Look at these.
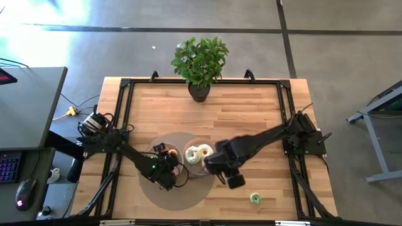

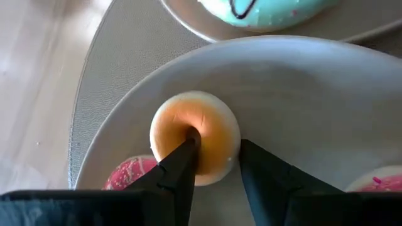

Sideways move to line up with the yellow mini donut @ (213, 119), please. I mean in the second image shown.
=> left by 0.005 metres
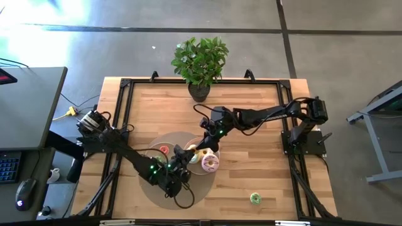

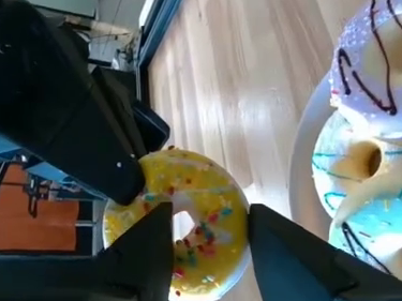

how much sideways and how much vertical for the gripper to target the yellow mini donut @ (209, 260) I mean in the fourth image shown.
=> left by 0.003 metres and down by 0.007 metres
